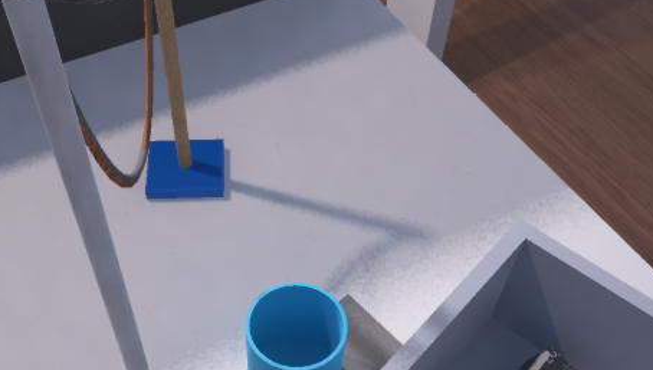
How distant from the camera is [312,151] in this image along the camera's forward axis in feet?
2.628

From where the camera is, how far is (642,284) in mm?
711

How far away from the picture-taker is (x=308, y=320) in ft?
2.036

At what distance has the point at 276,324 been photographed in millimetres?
622

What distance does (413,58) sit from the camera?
913 millimetres

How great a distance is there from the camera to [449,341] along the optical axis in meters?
0.573

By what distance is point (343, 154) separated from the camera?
0.801 metres

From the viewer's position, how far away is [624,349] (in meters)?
0.581

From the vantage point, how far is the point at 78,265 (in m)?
0.686
